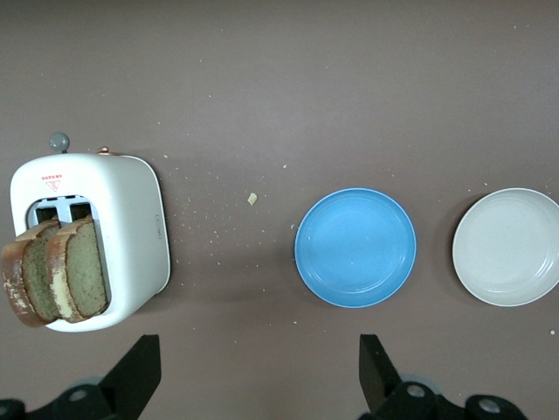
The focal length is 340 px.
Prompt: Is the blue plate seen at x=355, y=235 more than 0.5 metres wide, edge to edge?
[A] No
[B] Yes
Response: A

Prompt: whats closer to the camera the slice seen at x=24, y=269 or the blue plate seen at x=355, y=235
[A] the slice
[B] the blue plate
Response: A

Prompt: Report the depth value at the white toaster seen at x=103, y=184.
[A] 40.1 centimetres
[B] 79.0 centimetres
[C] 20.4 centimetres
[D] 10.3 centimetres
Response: A

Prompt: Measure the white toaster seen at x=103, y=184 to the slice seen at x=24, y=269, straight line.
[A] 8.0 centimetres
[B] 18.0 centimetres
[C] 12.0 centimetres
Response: C

